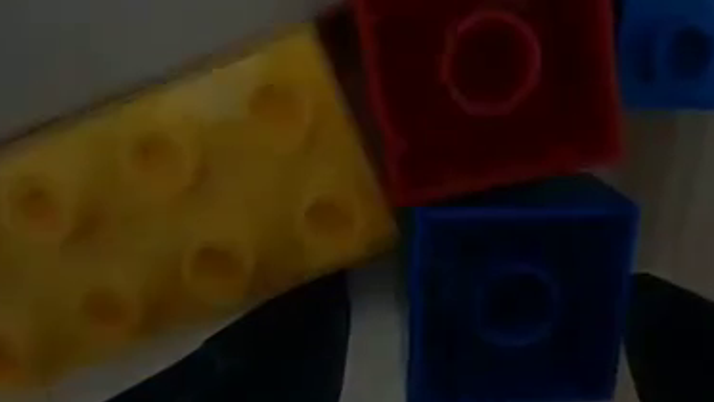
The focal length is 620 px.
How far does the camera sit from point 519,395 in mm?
92

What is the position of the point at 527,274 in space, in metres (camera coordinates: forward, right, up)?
(0.086, 0.024, -0.010)

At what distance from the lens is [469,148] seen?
0.263ft

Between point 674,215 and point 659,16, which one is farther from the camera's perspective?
point 674,215

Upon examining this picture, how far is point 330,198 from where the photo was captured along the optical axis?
0.085 m

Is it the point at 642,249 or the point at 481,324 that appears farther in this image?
the point at 642,249

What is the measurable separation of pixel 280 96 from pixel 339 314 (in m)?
0.037

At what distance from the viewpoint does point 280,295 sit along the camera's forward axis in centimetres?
9.1

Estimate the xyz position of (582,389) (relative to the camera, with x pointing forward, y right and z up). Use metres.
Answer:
(0.092, 0.034, -0.029)

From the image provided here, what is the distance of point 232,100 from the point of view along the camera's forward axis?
0.265 feet

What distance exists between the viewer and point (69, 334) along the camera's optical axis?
8.9 cm

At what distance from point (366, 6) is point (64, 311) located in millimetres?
57

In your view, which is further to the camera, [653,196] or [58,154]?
[653,196]

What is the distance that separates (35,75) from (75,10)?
0.033ft

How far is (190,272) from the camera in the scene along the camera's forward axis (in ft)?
0.286

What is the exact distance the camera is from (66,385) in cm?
11.4

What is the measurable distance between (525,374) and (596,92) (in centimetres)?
4.3
